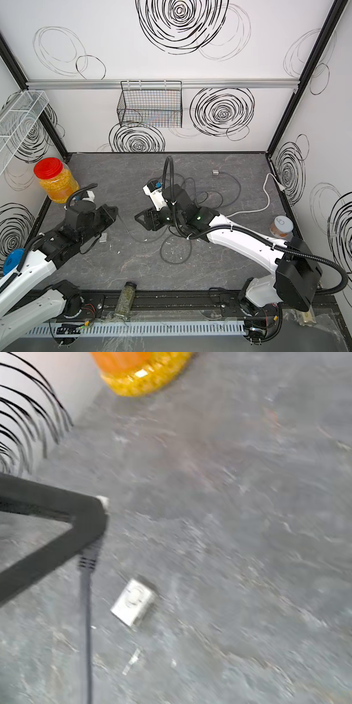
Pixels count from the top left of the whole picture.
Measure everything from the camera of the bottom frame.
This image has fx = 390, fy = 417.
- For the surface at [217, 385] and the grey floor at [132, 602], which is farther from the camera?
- the surface at [217, 385]
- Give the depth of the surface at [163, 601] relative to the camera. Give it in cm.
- ~37 cm
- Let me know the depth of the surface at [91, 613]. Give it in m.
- ~0.39 m
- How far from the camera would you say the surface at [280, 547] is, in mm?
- ~345 mm
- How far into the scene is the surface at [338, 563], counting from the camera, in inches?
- ~13 in
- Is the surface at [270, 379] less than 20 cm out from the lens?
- no
